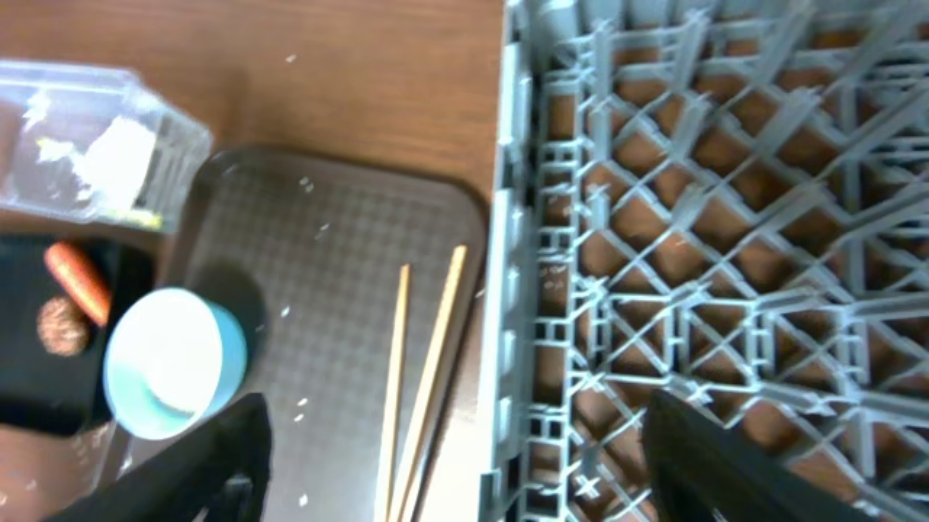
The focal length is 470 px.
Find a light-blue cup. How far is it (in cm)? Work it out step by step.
Pixel: (176, 360)
Edge pixels: (115, 418), (224, 310)
Apparent size = sqrt((224 - 115)^2 + (418 - 310)^2) = 153 px
Actual size: about 12.6 cm
Distance from the camera = focal length * actual size / apparent size = 470 * 12.6 / 153 = 38.7 cm
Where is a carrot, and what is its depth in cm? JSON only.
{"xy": [76, 274], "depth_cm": 46.4}
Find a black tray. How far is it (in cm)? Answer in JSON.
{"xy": [52, 403], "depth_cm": 47.5}
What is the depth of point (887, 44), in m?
0.29
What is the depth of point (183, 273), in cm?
45.5
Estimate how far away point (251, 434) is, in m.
0.09
